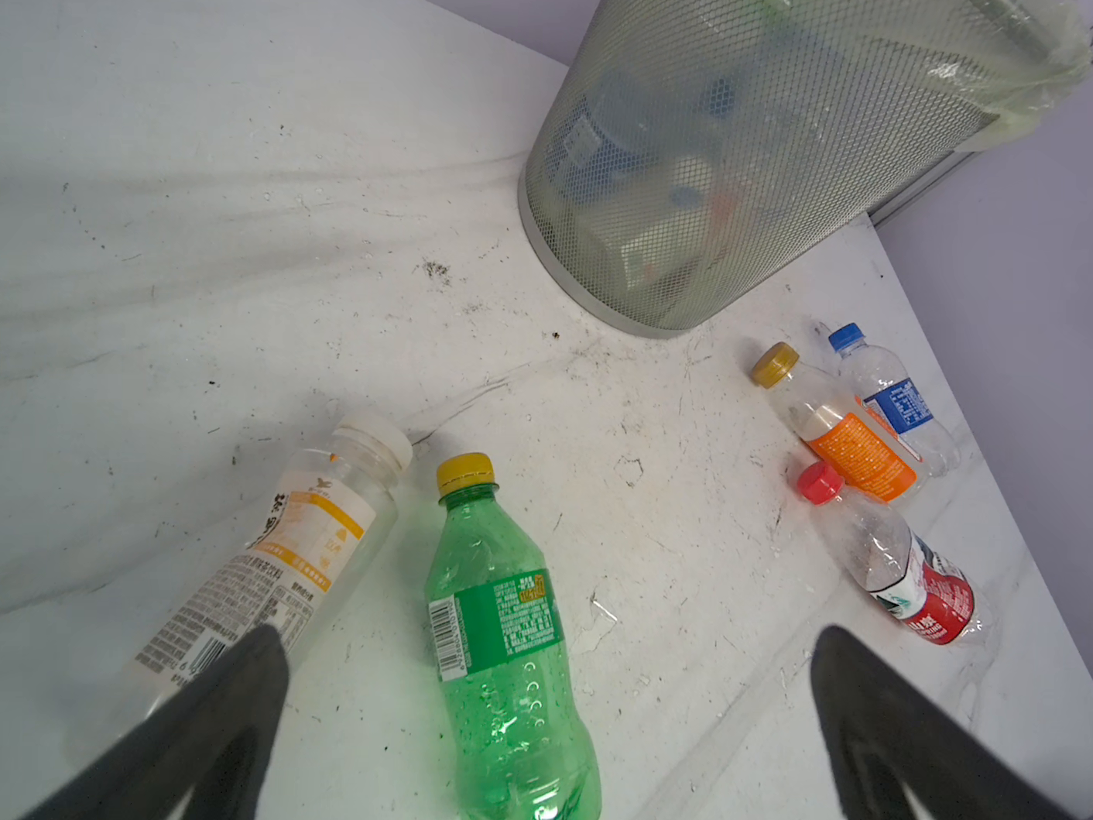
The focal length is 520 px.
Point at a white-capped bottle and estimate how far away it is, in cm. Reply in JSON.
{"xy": [286, 582], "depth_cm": 19.9}
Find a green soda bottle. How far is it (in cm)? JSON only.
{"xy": [529, 763], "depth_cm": 21.5}
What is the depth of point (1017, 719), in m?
0.458
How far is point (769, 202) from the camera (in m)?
0.317
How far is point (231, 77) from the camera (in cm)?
36.5
